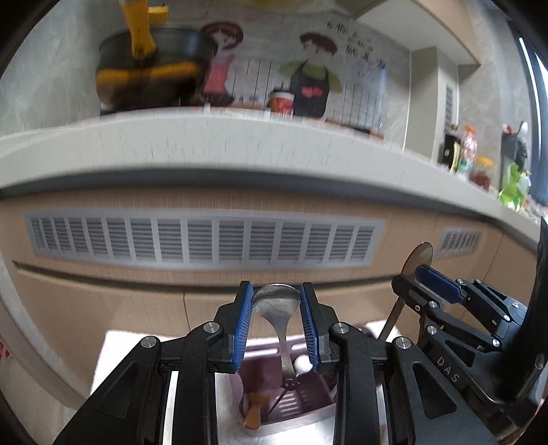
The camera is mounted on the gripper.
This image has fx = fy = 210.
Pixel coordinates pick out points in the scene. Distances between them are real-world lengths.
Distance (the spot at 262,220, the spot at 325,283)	0.16 meters
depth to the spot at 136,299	0.26 meters
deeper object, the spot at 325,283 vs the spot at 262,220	the spot at 325,283
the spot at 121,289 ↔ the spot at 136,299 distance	0.03 meters
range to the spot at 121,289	0.25 meters
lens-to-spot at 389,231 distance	0.30 meters
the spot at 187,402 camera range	0.04 meters
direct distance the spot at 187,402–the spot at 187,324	0.29 meters
